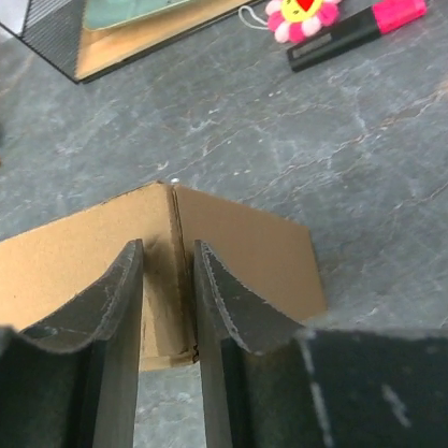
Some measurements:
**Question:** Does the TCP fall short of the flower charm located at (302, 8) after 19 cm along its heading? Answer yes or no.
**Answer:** yes

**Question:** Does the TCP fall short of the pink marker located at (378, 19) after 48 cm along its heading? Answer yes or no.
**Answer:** no

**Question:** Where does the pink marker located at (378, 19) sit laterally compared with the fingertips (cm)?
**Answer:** right 15.9 cm

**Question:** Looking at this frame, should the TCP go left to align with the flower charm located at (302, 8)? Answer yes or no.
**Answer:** no

